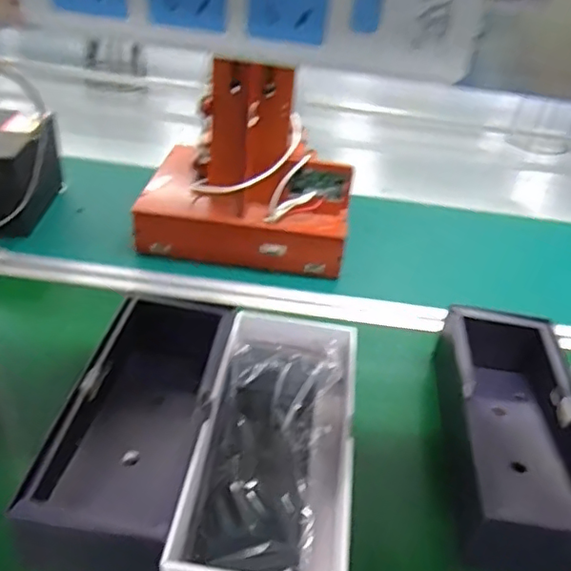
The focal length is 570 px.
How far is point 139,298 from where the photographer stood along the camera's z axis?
57.0cm

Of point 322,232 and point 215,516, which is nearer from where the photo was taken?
point 215,516

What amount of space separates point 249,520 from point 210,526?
0.03m

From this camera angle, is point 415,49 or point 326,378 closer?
point 415,49

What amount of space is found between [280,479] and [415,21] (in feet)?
1.17

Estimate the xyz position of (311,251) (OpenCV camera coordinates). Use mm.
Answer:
(33, -44, 731)

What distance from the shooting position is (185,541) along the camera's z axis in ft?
1.37

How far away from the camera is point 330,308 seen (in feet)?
2.44

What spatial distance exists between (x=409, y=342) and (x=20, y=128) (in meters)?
0.60

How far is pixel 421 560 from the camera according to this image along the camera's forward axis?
1.626 ft

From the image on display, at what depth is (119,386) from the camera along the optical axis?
547 mm

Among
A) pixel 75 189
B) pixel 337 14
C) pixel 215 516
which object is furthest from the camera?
pixel 75 189

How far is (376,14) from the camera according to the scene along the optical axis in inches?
9.46

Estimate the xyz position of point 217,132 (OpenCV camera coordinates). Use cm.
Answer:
(-8.3, -18.8, 71.3)

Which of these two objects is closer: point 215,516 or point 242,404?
point 215,516

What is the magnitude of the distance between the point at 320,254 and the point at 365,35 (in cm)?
49.1

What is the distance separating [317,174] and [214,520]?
44.7 centimetres

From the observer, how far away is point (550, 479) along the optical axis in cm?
49.5

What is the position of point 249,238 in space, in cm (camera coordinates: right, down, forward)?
(-4.6, -6.0, 73.8)

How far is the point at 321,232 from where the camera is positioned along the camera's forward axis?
0.73m

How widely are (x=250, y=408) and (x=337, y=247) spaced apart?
28.5 centimetres

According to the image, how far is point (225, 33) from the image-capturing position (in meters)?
0.25

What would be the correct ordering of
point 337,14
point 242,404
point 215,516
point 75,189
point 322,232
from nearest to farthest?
point 337,14
point 215,516
point 242,404
point 322,232
point 75,189
